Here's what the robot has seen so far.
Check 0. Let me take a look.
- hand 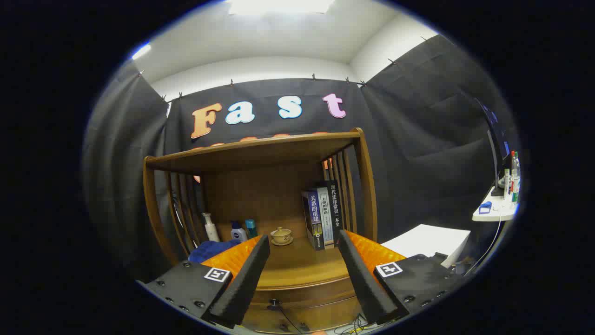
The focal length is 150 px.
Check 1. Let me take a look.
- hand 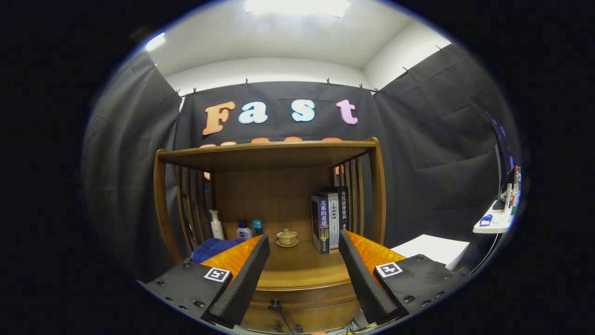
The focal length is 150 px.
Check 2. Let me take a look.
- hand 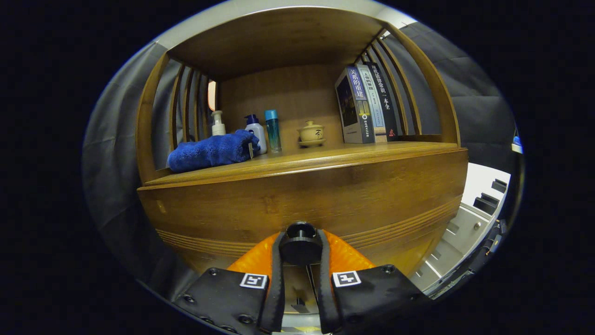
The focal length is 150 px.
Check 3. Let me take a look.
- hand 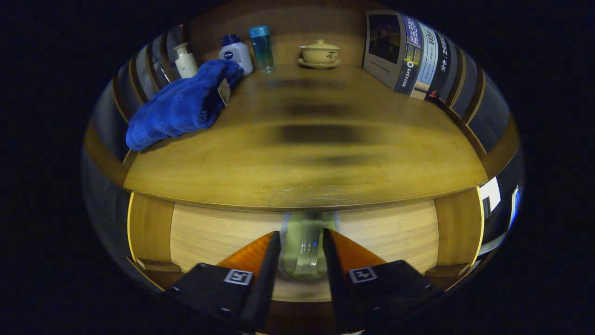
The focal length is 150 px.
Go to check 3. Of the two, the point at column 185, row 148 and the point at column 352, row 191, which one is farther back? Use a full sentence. Between the point at column 185, row 148 and the point at column 352, row 191, the object deeper in the scene is the point at column 185, row 148.
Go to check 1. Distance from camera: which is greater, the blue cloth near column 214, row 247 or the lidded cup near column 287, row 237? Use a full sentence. Of the pair the blue cloth near column 214, row 247 and the lidded cup near column 287, row 237, the one farther out is the lidded cup.
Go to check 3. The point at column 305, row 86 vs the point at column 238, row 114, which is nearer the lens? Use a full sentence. Of the point at column 305, row 86 and the point at column 238, row 114, the shallower in depth is the point at column 238, row 114.
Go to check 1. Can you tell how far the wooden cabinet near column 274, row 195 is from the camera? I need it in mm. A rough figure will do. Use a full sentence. Along the camera's viewing axis, the wooden cabinet near column 274, row 195 is 641 mm out.
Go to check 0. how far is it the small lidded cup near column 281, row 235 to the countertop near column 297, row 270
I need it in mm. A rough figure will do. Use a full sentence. distance from the small lidded cup near column 281, row 235 to the countertop near column 297, row 270 is roughly 197 mm
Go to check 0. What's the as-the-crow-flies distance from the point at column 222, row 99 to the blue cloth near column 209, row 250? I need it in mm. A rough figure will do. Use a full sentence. The 3D distance between the point at column 222, row 99 and the blue cloth near column 209, row 250 comes to 1338 mm.
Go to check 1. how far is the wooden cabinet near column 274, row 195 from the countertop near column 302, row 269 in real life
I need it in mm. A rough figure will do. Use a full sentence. The straight-line distance between the countertop near column 302, row 269 and the wooden cabinet near column 274, row 195 is 368 mm.
